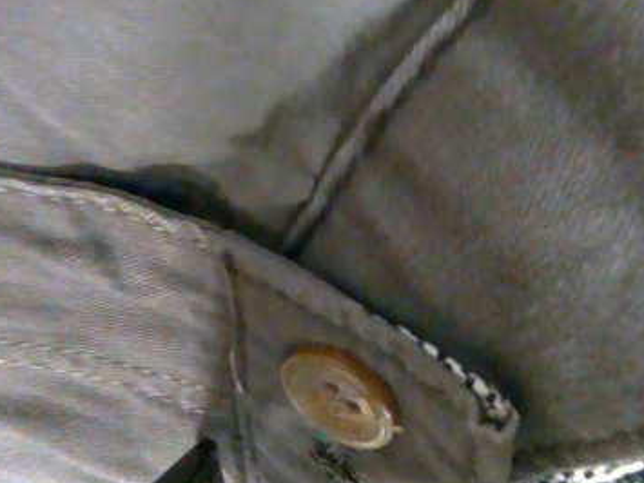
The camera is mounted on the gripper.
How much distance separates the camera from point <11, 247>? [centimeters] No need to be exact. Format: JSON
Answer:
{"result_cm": 7}
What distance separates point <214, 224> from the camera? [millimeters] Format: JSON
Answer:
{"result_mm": 67}
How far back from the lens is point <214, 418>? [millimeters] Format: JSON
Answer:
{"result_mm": 86}
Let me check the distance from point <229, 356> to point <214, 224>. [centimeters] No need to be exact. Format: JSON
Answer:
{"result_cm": 2}
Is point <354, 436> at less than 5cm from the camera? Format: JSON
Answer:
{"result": false}
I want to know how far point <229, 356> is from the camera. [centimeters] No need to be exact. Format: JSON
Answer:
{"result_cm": 8}
